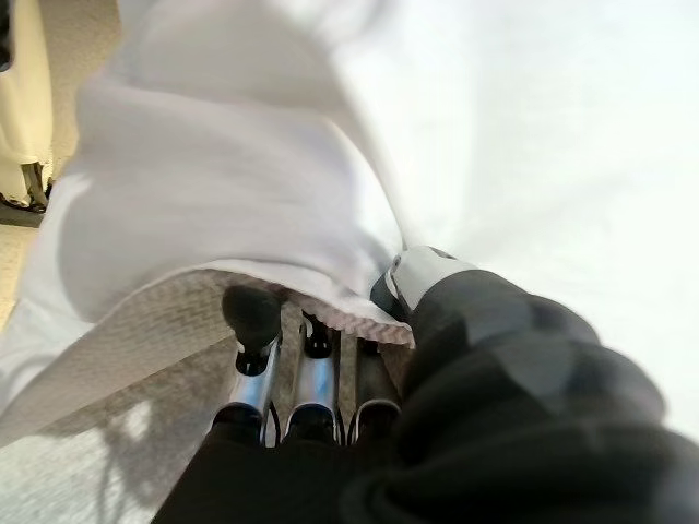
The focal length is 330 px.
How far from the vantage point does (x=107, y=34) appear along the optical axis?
47.2 centimetres

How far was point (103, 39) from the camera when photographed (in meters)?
0.47

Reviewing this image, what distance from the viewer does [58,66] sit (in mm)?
439

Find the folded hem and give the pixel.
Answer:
(217, 185)
